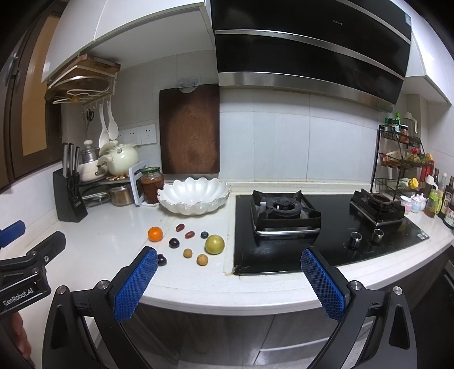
If a fog effect that thickens with distance were added to this image, which of the green lid or the yellow-green round fruit at (214,243) would stay more clearly visible? Answer: the yellow-green round fruit
At a constant speed, which of the round orange tangerine at (155,234) or the green lid would the camera reach sooner if heading straight for it? Answer: the round orange tangerine
Scanning this photo from bottom to top, which do you reach first, the round orange tangerine at (155,234) or the green lid? Answer: the round orange tangerine
Pulling the green lid to centre it in the picture: is the leading edge its left or right side? Answer: right
